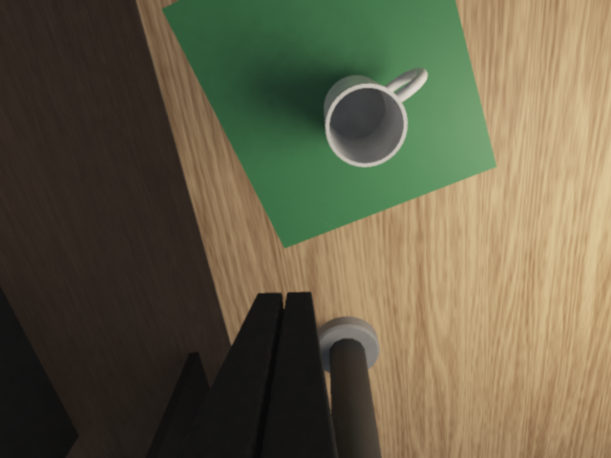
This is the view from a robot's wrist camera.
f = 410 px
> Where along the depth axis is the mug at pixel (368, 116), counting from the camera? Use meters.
Maybe 0.442m.
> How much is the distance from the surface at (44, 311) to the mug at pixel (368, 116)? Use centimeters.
Best guess: 143.1cm.
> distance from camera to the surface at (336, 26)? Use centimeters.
Approximately 41.2cm.
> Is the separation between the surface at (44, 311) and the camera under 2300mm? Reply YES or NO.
YES.
